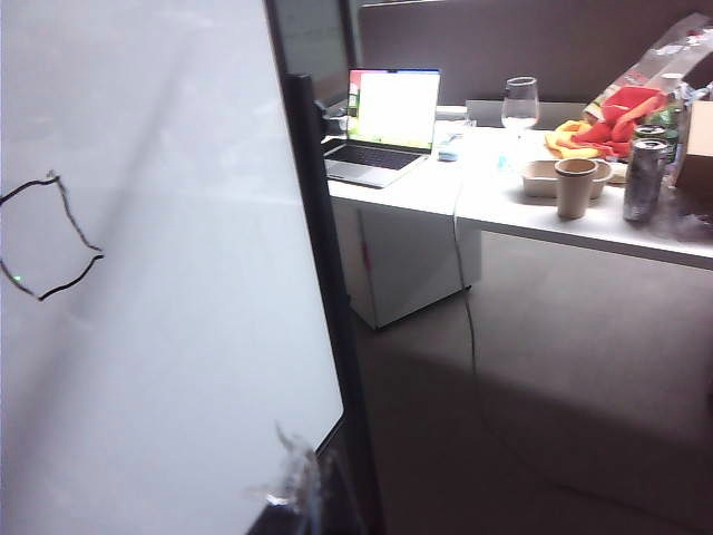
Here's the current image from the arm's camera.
How long do you think the cup is (mm)?
about 115 mm
please estimate depth for the laptop
(in mm)
about 1428 mm
Tell me how far into the scene the cup sits, measured from the camera. (in mm)
about 947 mm
